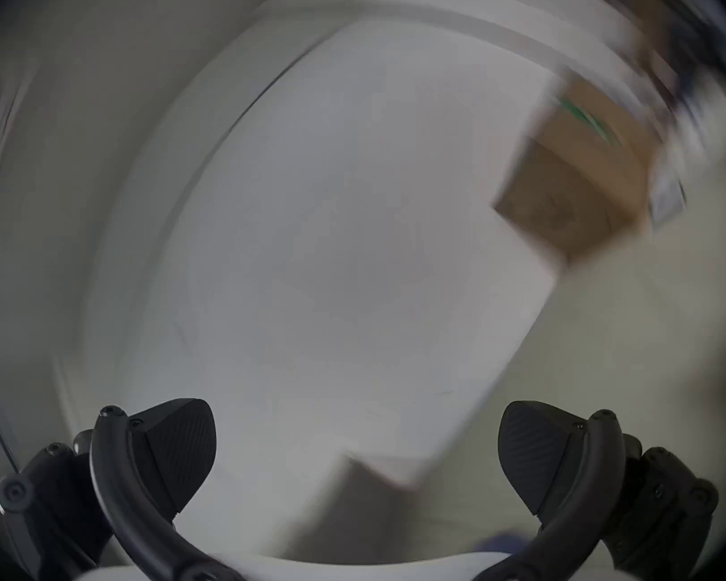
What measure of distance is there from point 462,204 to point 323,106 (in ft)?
4.208

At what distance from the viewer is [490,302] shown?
114.2 centimetres

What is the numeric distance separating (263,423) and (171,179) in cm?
221.9

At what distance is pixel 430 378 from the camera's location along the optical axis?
117.7 centimetres

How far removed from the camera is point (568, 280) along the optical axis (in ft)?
2.887

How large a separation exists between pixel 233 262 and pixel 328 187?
0.823 m

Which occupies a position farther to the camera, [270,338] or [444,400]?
[270,338]

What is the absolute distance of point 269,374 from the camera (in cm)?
142.0

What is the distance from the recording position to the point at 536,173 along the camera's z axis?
68.6cm

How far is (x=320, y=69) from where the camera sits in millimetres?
1657

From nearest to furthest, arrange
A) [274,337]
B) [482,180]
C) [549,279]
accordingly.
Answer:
[549,279]
[482,180]
[274,337]

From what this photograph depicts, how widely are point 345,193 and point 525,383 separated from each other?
131.9 centimetres

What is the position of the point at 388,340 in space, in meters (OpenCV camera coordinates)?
(0.128, 0.250, 1.257)

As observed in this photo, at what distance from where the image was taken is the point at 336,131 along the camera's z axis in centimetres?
149.7

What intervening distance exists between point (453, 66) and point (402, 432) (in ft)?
8.110

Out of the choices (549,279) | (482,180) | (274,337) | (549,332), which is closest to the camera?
(549,332)

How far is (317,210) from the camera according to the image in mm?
1456

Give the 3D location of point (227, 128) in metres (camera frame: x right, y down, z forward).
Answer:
(-1.238, -1.475, 1.788)

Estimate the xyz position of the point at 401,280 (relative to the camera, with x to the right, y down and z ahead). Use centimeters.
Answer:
(19.7, -4.9, 127.5)

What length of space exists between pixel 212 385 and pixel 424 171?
198.6 cm

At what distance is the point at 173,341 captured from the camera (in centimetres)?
170.3

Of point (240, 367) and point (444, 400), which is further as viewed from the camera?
point (240, 367)

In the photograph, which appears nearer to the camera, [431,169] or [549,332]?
[549,332]
